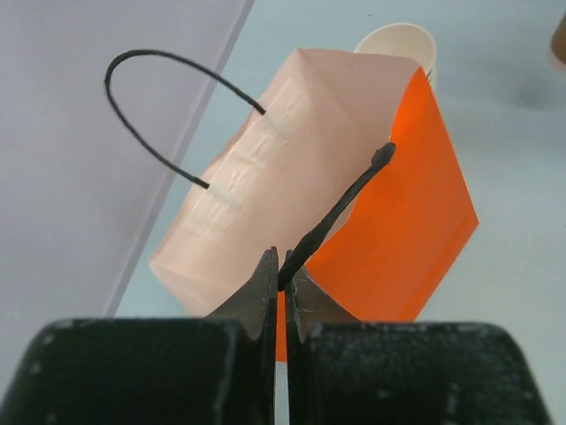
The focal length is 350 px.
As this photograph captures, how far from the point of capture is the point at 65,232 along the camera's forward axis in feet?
1.68

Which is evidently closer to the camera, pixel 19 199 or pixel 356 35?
pixel 19 199

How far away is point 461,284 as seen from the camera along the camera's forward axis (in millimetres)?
416

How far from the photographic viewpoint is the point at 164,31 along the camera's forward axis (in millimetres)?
548

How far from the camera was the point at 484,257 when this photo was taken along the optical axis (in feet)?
1.36

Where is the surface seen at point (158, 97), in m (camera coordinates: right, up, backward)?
(-0.214, 0.197, -0.577)

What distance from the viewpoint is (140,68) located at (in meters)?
0.53

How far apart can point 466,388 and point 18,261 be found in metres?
0.58

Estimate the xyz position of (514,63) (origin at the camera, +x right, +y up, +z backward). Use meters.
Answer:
(0.304, 0.202, -0.456)

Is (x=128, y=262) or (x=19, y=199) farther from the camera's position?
(x=128, y=262)

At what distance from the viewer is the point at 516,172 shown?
1.388ft

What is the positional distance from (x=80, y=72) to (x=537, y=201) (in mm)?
605

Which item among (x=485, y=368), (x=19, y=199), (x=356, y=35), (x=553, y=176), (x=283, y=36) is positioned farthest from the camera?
(x=283, y=36)

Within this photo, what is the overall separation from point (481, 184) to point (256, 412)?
17.96 inches

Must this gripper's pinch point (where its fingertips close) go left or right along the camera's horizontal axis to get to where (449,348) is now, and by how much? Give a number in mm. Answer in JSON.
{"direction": "right", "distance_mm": 17}

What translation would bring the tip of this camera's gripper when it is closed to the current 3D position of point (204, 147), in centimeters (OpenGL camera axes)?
(-14.3, 13.8, -46.6)

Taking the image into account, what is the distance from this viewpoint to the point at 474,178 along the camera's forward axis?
0.44 metres

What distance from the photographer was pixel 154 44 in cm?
54.0

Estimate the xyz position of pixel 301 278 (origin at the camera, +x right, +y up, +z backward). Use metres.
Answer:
(0.005, -0.019, -0.107)

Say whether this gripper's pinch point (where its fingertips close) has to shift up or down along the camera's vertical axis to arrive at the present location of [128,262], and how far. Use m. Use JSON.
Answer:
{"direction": "down", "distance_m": 0.067}

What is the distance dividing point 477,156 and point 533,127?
0.07 meters

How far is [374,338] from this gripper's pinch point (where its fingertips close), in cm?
11.8

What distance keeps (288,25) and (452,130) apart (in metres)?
0.35

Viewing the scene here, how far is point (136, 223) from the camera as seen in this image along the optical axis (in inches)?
24.20

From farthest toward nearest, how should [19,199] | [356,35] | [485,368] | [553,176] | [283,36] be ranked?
1. [283,36]
2. [356,35]
3. [19,199]
4. [553,176]
5. [485,368]

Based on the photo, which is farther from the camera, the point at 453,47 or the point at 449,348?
the point at 453,47

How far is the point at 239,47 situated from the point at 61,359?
69.8 centimetres
